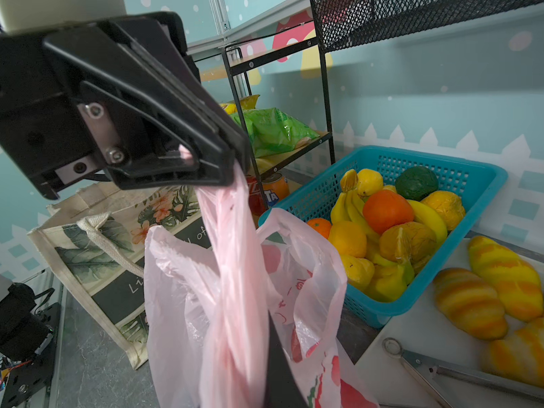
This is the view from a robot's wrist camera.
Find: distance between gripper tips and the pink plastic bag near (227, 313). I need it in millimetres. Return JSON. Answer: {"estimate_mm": 30}
